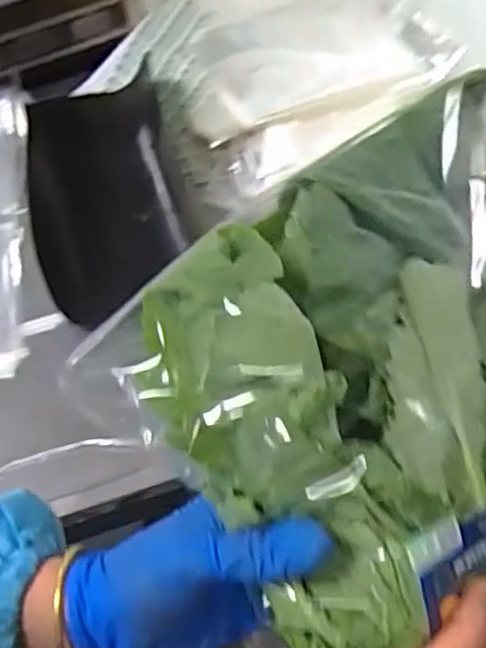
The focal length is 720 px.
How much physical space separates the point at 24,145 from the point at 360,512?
0.791 meters

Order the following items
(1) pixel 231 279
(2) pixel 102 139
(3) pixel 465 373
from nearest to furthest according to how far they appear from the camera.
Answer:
(1) pixel 231 279 → (3) pixel 465 373 → (2) pixel 102 139

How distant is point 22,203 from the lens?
889 millimetres

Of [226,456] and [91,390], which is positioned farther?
[91,390]

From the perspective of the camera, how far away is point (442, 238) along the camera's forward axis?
302 millimetres

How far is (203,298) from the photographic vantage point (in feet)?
0.879

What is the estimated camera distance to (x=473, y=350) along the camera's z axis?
298 mm

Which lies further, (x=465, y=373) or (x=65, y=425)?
(x=65, y=425)

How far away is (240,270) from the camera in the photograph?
271 millimetres

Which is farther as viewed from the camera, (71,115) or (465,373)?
(71,115)

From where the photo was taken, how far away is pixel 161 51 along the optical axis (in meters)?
1.041

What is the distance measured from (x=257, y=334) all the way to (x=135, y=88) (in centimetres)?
84.5

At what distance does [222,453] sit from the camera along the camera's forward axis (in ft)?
0.935

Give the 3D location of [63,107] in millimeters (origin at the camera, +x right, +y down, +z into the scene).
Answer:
(-242, -286, 992)

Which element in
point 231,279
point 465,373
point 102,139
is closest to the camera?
point 231,279

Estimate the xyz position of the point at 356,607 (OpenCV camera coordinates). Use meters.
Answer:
(0.048, 0.121, 0.297)

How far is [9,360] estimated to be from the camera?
75.7cm

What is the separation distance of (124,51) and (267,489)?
34.67 inches

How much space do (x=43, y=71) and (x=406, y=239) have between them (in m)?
0.831

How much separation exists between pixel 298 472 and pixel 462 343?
0.278 ft

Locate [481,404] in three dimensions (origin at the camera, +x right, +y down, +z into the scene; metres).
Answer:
(0.099, 0.034, 0.303)

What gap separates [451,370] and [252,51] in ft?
2.752

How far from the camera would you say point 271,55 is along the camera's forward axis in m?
1.040
